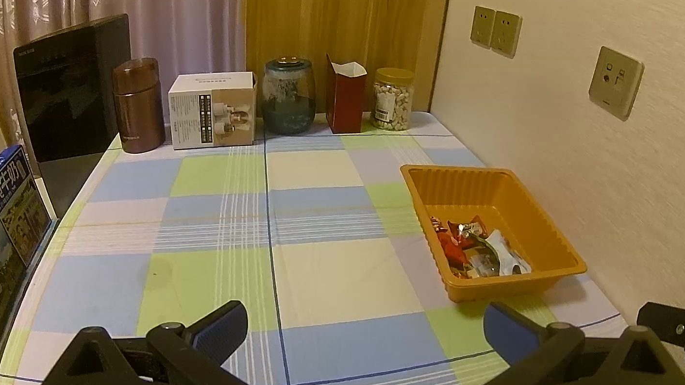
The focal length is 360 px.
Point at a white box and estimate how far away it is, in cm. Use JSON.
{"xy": [212, 107], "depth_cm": 66.9}
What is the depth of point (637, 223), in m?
0.405
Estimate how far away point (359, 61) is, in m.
0.855
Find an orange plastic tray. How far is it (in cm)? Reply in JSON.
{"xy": [458, 194], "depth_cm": 61.2}
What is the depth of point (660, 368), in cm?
6.2
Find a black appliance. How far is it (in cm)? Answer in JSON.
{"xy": [83, 82], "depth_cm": 70.5}
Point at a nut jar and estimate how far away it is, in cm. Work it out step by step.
Pixel: (393, 87)
Endpoints: (374, 97), (411, 100)
Span in the image = √((411 - 374)² + (100 - 97)²) = 37 px
Real span ≈ 8.7 cm
Depth = focal length · real span / span in the image = 360 · 8.7 / 37 = 84.6 cm
